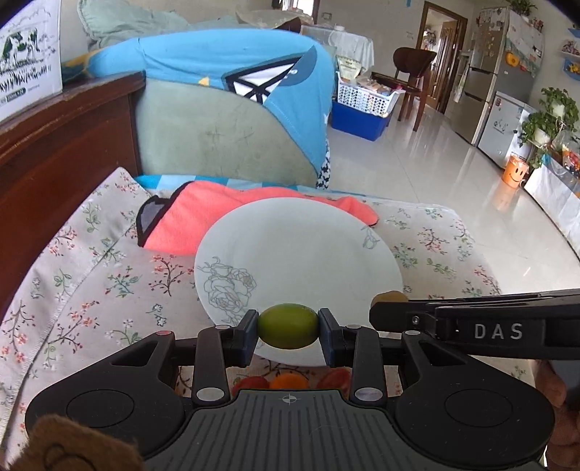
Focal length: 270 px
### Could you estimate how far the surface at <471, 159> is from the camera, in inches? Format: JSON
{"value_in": 75.6}

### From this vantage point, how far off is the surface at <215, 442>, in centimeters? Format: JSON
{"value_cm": 4.4}

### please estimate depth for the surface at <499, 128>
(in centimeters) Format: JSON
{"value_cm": 187.0}

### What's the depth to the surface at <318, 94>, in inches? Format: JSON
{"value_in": 13.3}

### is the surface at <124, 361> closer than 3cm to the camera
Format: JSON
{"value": false}

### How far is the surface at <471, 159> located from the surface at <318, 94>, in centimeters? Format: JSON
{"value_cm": 230.4}

